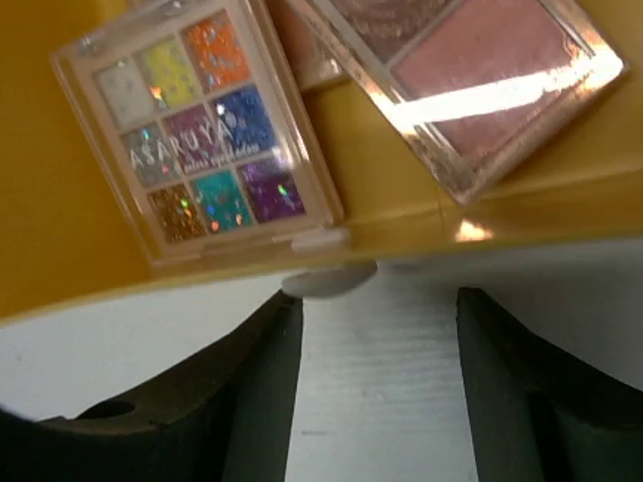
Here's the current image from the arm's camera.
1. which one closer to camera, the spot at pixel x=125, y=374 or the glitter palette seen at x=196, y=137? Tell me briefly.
The glitter palette seen at x=196, y=137, it seems.
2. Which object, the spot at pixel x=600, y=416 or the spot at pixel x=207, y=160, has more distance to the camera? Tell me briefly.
Probably the spot at pixel x=207, y=160.
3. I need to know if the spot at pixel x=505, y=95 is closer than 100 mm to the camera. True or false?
false
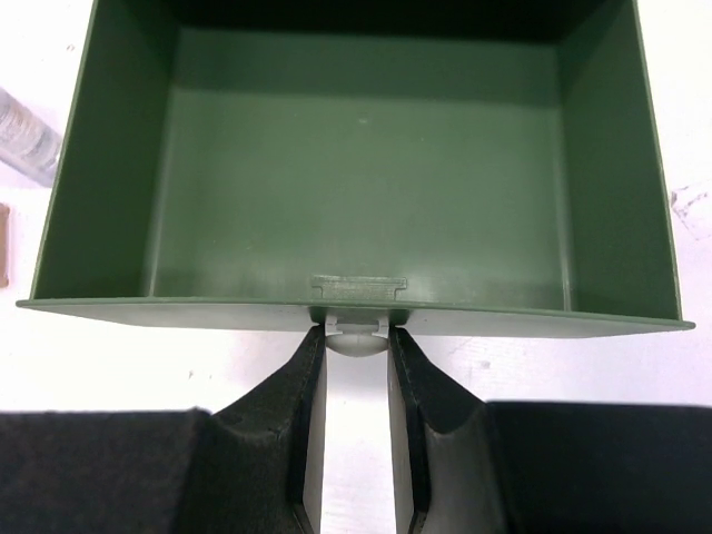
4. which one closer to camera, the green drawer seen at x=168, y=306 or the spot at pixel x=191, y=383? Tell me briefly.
The green drawer seen at x=168, y=306, it seems.
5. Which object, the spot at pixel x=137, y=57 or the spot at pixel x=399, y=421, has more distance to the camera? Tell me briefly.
Probably the spot at pixel x=137, y=57.
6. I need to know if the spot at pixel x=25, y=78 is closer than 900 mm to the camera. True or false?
true
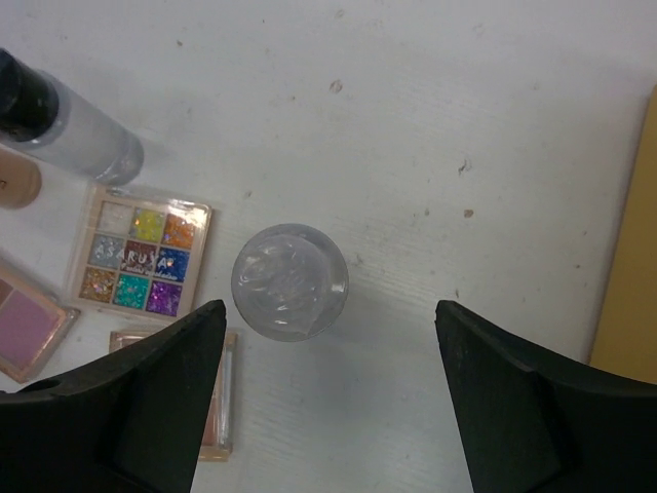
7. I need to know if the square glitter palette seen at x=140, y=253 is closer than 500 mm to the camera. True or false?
true
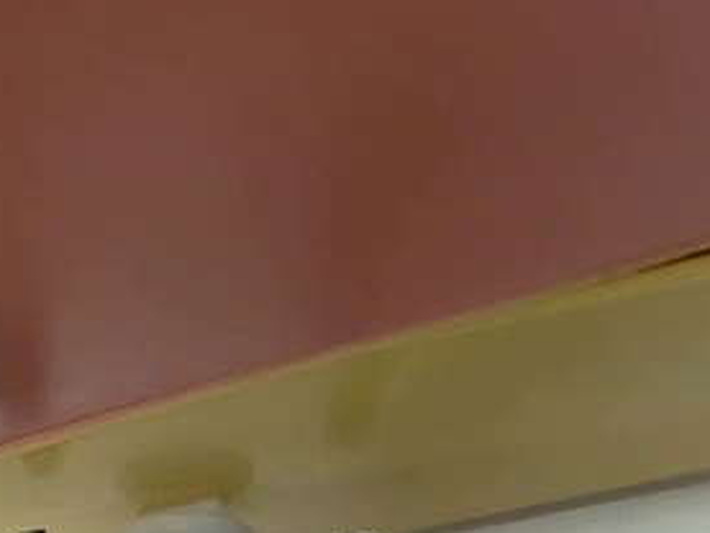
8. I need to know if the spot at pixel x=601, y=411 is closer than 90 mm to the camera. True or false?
false
